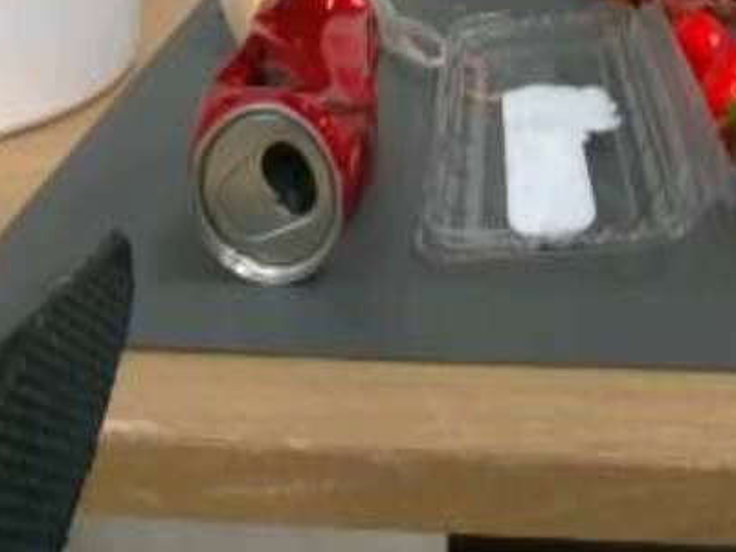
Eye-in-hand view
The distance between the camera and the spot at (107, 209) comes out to 15 inches.
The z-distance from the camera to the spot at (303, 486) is 10 inches.
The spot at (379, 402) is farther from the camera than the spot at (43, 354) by 7 inches.
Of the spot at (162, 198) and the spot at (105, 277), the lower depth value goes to the spot at (105, 277).
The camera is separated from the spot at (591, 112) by 16 inches.
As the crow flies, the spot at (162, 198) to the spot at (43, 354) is 12 inches.
